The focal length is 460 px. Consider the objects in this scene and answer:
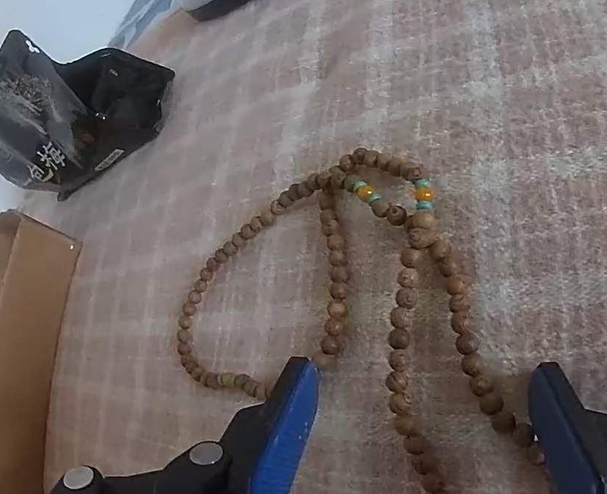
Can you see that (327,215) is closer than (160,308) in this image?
Yes

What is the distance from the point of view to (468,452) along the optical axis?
0.112 m

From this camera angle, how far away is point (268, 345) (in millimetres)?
176

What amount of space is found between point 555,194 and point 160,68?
324mm

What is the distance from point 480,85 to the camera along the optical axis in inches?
6.02

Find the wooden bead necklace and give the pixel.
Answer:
(405, 295)

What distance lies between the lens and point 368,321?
0.148 meters

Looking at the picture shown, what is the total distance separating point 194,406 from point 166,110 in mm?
231

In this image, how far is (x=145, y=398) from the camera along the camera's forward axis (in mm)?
224

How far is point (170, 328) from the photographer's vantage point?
227 mm

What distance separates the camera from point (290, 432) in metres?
0.097

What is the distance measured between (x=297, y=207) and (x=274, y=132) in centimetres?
5.3

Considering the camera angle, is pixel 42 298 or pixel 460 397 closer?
pixel 460 397

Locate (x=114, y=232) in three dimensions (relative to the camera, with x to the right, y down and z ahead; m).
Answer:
(-0.143, -0.010, 0.318)

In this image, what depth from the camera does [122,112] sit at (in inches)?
12.43

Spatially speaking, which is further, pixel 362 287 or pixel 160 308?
pixel 160 308

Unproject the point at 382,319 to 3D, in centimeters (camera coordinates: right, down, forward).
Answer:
(2.5, 2.3, 14.5)

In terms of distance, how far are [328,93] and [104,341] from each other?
20.8 centimetres
